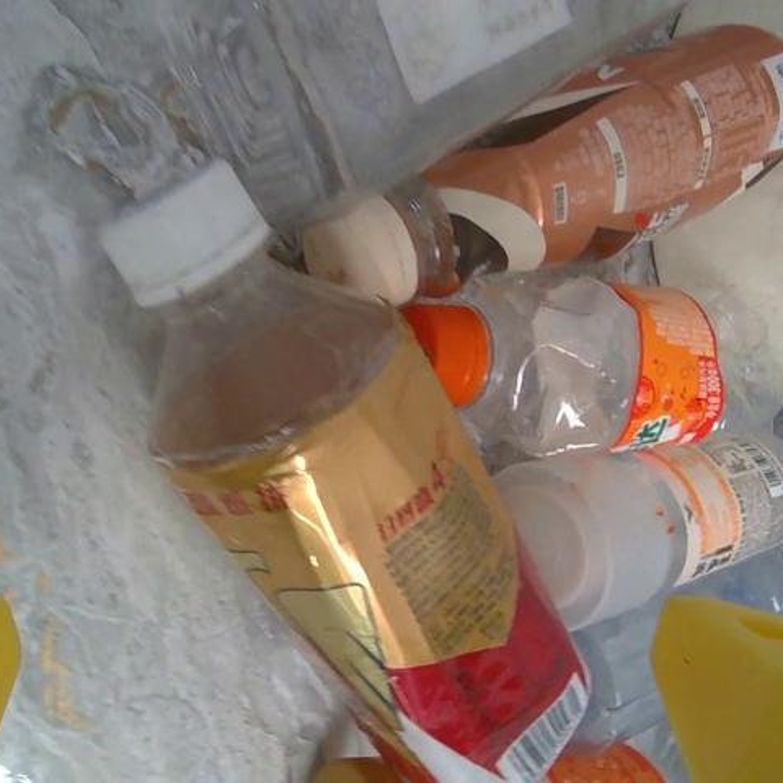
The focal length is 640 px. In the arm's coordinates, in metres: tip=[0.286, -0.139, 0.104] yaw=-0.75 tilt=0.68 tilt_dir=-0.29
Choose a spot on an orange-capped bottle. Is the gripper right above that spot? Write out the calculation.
Orange-capped bottle: pixel (578, 367)
Spot straight below the gripper: (190, 527)
Error right in the image ~ 0.125 m
Error up in the image ~ 0.025 m
Image right, in the arm's axes = (cos(yaw), sin(yaw)) = (cos(-0.75), sin(-0.75)) = (0.732, -0.682)
Image up, in the arm's axes = (-sin(yaw), cos(yaw)) = (0.682, 0.732)
Move = error right * image right + error up * image up = 0.125 * (0.732, -0.682) + 0.025 * (0.682, 0.732) = (0.109, -0.067) m
Goal = tip + move = (0.286, -0.139) + (0.109, -0.067) = (0.395, -0.206) m
Length of the move = sqrt(0.109**2 + (-0.067)**2) = 0.128 m
Lined up (within 0.02 m)? 0.128 >= 0.02, so no
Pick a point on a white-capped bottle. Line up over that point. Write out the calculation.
White-capped bottle: pixel (333, 506)
Spot straight below the gripper: (190, 527)
Error right in the image ~ 0.019 m
Error up in the image ~ 0.007 m
Image right, in the arm's axes = (cos(yaw), sin(yaw)) = (cos(-0.75), sin(-0.75)) = (0.732, -0.682)
Image up, in the arm's axes = (-sin(yaw), cos(yaw)) = (0.682, 0.732)
Move = error right * image right + error up * image up = 0.019 * (0.732, -0.682) + 0.007 * (0.682, 0.732) = (0.019, -0.008) m
Goal = tip + move = (0.286, -0.139) + (0.019, -0.008) = (0.305, -0.147) m
Length of the move = sqrt(0.019**2 + (-0.008)**2) = 0.021 m
Already lined up (within 0.02 m)? 0.021 >= 0.02, so no
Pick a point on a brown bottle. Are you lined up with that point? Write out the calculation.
Brown bottle: pixel (610, 155)
Spot straight below the gripper: (190, 527)
Error right in the image ~ 0.117 m
Error up in the image ~ 0.084 m
Image right, in the arm's axes = (cos(yaw), sin(yaw)) = (cos(-0.75), sin(-0.75)) = (0.732, -0.682)
Image up, in the arm's axes = (-sin(yaw), cos(yaw)) = (0.682, 0.732)
Move = error right * image right + error up * image up = 0.117 * (0.732, -0.682) + 0.084 * (0.682, 0.732) = (0.143, -0.018) m
Goal = tip + move = (0.286, -0.139) + (0.143, -0.018) = (0.429, -0.157) m
Length of the move = sqrt(0.143**2 + (-0.018)**2) = 0.144 m
Lined up (within 0.02 m)? 0.144 >= 0.02, so no
